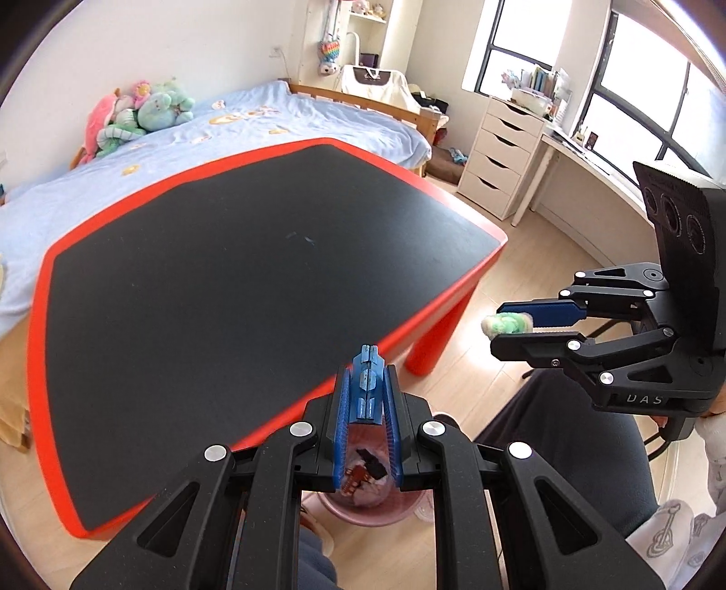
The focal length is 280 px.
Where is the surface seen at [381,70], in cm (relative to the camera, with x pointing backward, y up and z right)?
(-128.5, 148.9, 9.5)

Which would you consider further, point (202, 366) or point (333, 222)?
point (333, 222)

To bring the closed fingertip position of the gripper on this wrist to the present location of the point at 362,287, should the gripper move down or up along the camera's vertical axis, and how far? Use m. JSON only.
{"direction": "up", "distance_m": 0.056}

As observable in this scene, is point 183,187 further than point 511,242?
No

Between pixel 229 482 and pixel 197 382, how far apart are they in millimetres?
175

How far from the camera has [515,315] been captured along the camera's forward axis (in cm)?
15.0

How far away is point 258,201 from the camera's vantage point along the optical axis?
378 mm

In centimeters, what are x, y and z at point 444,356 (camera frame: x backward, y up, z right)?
(-82.1, -14.7, 23.8)

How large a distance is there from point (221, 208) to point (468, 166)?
1.526 meters

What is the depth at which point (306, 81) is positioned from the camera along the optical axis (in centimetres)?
126.1

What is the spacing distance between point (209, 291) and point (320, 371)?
14.9 centimetres

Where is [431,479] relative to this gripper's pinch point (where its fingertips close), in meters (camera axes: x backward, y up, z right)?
(0.065, -0.013, 0.018)

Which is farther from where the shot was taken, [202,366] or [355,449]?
[355,449]

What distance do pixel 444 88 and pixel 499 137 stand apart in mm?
932

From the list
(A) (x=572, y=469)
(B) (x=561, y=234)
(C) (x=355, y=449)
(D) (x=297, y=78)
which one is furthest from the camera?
(B) (x=561, y=234)

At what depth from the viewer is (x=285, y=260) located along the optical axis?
305 mm

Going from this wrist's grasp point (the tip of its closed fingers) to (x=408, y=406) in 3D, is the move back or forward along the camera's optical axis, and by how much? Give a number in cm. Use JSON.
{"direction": "back", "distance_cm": 3.8}

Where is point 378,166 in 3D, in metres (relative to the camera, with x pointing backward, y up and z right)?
(-0.518, 0.287, 0.025)

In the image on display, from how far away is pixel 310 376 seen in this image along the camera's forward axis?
22.4 centimetres

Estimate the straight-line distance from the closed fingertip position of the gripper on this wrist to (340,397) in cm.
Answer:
3.5

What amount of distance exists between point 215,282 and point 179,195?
0.245m

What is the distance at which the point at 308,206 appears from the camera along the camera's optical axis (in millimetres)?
384

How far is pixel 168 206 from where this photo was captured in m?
0.350

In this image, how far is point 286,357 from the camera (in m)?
0.232

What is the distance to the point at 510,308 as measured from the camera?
15.9 centimetres

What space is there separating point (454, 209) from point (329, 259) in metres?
0.261

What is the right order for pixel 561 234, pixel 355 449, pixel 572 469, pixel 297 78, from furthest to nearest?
pixel 561 234 > pixel 297 78 > pixel 355 449 > pixel 572 469
